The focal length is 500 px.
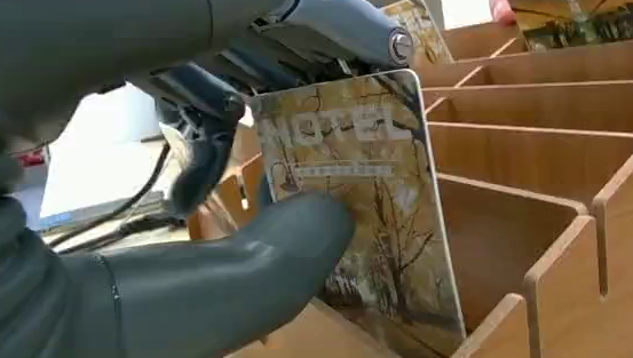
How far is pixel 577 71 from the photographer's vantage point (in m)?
0.145

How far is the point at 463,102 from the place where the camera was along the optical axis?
16.5 centimetres

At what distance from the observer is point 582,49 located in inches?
5.59

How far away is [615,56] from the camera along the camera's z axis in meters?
0.134

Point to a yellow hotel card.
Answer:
[380,205]
